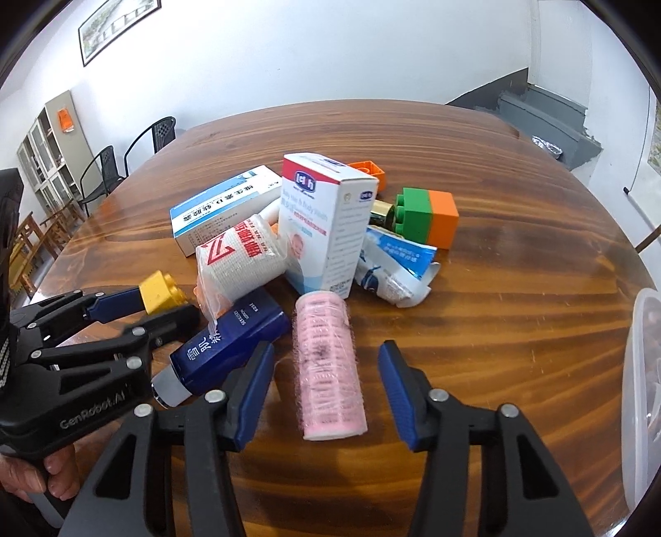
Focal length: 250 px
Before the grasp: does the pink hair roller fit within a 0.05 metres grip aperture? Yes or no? Yes
